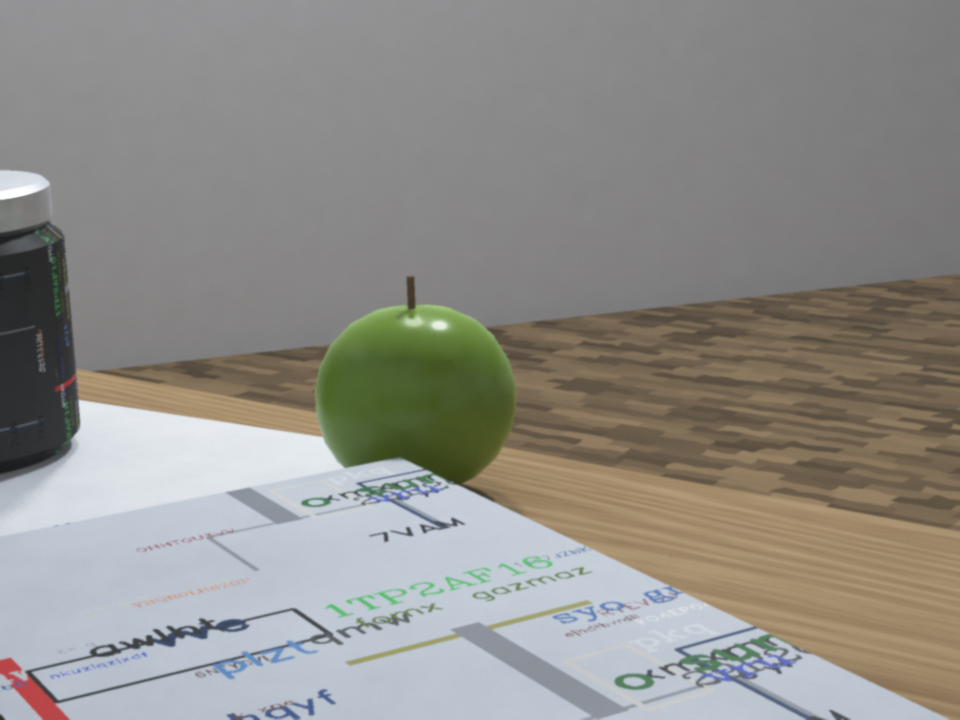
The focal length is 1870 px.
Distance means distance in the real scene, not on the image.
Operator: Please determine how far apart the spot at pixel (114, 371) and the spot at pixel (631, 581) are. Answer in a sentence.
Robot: The real-world distance between the spot at pixel (114, 371) and the spot at pixel (631, 581) is approximately 10 ft.
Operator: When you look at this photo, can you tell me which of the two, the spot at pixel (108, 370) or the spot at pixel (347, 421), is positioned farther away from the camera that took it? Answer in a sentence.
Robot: Ranking the spot at pixel (108, 370) and the spot at pixel (347, 421) by depth, the farther comes out as the spot at pixel (108, 370).
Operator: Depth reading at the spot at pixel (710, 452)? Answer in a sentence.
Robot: The camera sees the spot at pixel (710, 452) at a depth of 9 ft.
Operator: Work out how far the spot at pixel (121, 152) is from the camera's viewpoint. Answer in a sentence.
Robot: Seen from the camera, the spot at pixel (121, 152) lies at a depth of 11 ft.
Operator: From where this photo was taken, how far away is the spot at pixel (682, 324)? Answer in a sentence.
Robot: The image puts the spot at pixel (682, 324) at a depth of 12 ft.
